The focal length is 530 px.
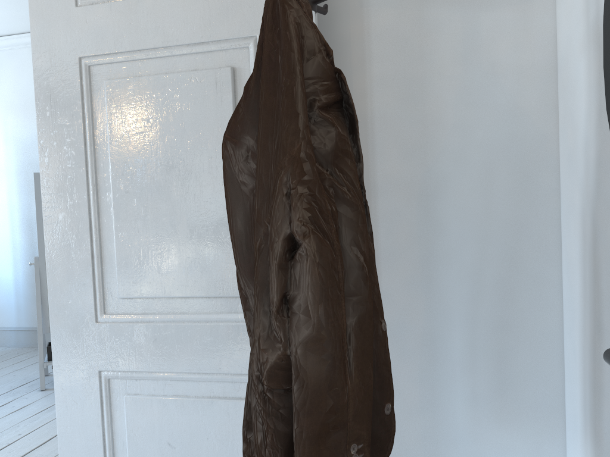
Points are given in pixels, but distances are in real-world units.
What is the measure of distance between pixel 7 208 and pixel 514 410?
4992 mm

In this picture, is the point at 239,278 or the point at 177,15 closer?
the point at 239,278

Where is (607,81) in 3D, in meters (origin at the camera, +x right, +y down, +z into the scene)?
(0.39, -0.20, 0.69)

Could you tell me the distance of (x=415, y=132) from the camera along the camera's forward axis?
1125mm

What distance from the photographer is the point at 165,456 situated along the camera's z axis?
3.93ft

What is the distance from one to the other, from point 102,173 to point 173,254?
10.0 inches

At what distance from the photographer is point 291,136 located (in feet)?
2.24

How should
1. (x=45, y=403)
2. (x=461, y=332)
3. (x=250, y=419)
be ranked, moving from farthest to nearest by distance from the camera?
(x=45, y=403) > (x=461, y=332) > (x=250, y=419)

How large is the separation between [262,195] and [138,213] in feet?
1.81

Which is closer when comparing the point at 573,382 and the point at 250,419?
the point at 250,419

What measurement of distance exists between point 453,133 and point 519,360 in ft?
1.62

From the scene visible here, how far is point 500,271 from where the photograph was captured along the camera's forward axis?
1103mm

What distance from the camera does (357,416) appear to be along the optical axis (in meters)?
0.70

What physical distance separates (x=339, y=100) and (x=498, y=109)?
0.48 metres

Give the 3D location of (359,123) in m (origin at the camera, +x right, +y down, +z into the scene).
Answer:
(0.12, -0.25, 1.15)

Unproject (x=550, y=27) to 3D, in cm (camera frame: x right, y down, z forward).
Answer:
(49, -42, 106)

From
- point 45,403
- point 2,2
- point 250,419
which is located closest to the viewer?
point 250,419

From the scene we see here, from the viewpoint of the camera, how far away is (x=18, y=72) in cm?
479

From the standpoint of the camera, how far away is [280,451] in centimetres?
71

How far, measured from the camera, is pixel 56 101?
1.21 metres

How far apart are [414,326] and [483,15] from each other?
667 millimetres

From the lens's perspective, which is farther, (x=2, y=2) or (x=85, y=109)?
(x=2, y=2)

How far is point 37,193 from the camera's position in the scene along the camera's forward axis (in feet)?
12.3
